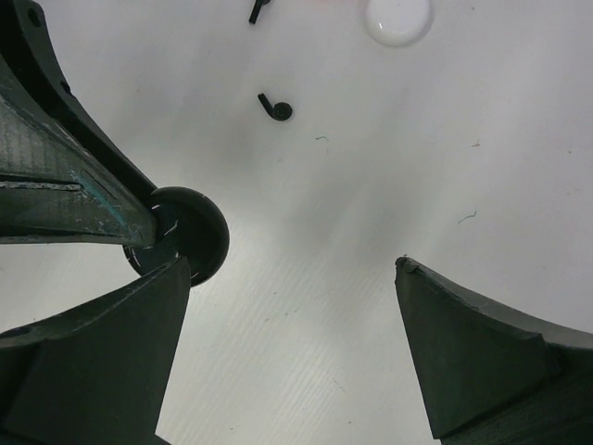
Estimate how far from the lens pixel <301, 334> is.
About 12.2 in
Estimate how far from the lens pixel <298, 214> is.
About 12.1 in
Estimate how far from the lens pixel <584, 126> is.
About 11.0 in
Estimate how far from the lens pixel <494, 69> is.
About 11.2 in
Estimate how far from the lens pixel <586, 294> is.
About 11.2 in
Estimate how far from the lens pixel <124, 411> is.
About 3.6 in
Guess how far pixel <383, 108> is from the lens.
About 11.6 in
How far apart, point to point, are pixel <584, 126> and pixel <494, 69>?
About 3.2 in
